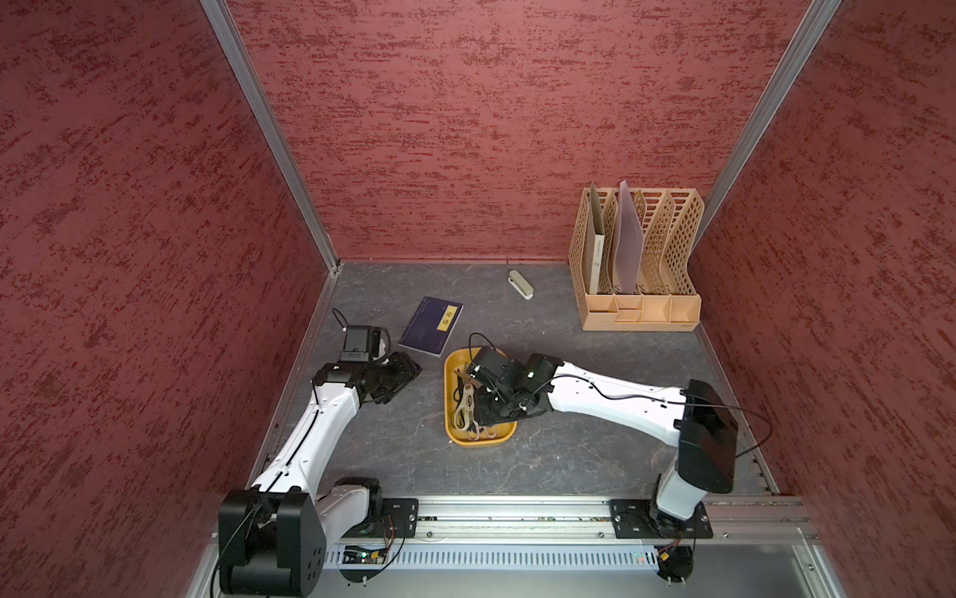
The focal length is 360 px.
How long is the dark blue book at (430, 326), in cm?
18.5
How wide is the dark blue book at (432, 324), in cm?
13.2
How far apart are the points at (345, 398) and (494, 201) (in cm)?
73.3
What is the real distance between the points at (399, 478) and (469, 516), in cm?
17.5
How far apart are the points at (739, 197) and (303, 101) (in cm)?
114.4
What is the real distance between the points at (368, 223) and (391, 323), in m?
0.33
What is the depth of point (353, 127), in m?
0.91
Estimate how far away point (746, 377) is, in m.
0.95
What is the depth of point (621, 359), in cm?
101.3
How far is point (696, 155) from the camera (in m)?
0.97
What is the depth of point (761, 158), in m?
0.90
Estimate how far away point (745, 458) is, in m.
0.84
